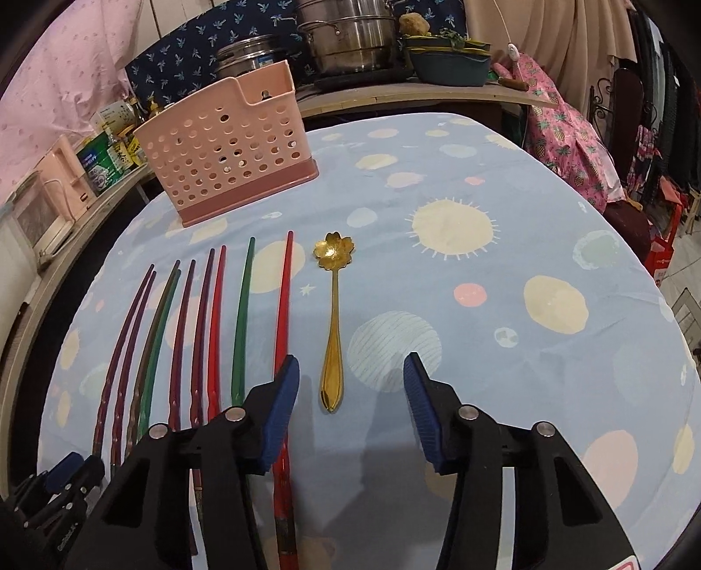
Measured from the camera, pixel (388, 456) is 10.4 cm away.
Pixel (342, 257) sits 18.1 cm from the camera.
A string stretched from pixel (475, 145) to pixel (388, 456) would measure 34.5 cm.
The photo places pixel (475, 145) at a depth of 28.2 cm.
